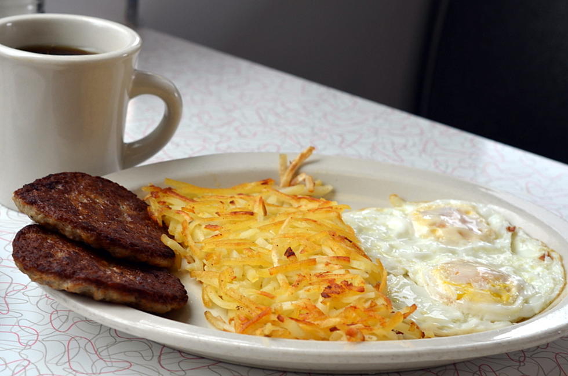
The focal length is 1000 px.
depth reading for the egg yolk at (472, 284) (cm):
54.2
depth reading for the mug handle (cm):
64.4
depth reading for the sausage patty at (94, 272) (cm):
47.7
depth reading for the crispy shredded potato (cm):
52.9
